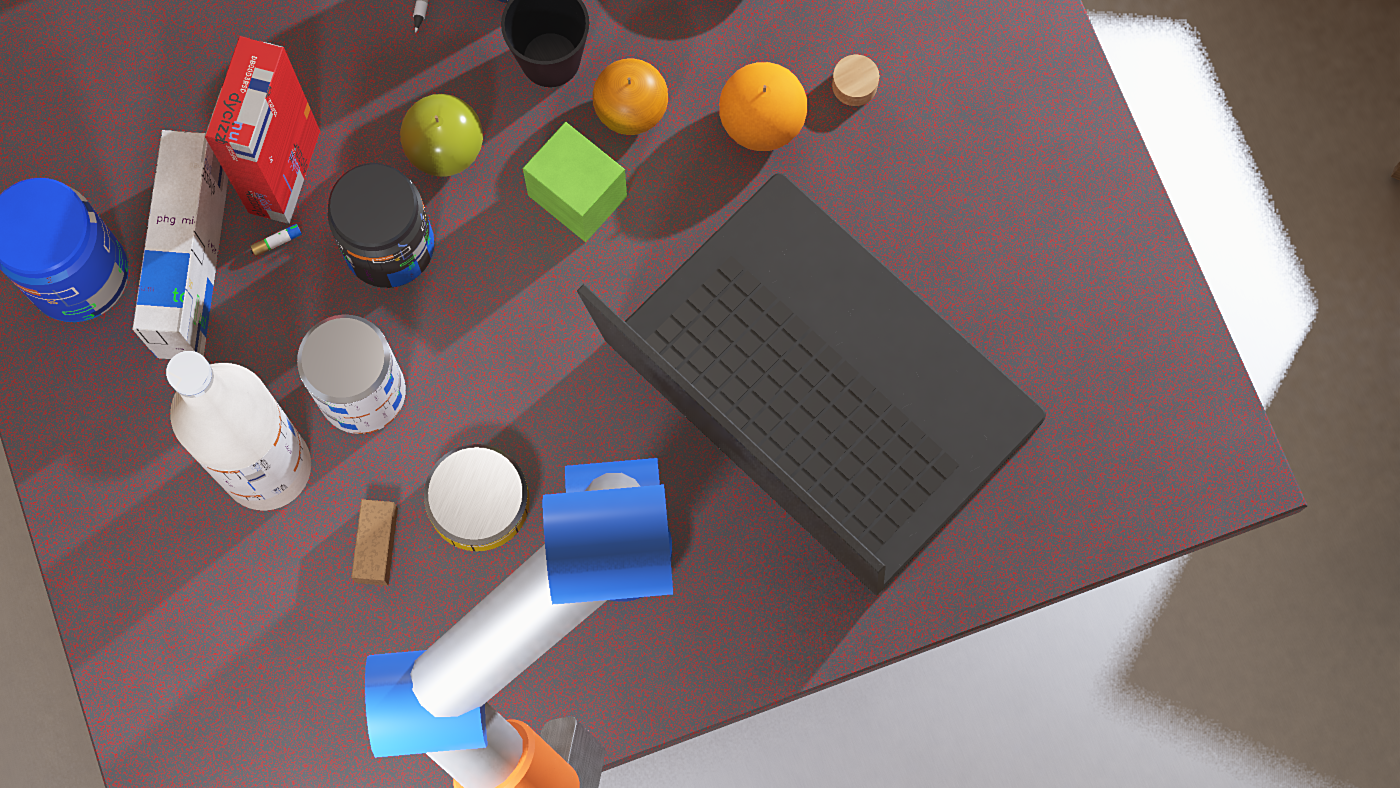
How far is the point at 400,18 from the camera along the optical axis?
1.97 m

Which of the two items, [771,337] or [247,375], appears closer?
[247,375]

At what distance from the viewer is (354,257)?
6.001 ft

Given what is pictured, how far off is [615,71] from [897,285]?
0.30 metres

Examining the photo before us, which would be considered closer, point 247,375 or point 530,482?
point 247,375

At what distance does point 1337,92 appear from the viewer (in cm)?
280.5

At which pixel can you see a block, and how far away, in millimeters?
(575, 181), 1855 millimeters

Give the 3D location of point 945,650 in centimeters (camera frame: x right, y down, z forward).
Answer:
(28.9, 30.2, 262.3)

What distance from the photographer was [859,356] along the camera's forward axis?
1.88 metres

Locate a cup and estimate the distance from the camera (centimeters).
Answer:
[546, 38], 195.7 centimeters

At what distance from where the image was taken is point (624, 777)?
258.3cm

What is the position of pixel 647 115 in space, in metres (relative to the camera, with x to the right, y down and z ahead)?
(-0.045, -0.237, 1.894)

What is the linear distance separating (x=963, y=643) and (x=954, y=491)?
81.3 cm

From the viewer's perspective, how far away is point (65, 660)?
8.577ft

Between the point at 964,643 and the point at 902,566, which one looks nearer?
the point at 902,566

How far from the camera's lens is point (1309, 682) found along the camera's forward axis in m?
2.62

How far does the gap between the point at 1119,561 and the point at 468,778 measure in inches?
26.51

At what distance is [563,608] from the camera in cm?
126.8

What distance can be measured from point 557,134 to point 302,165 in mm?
227
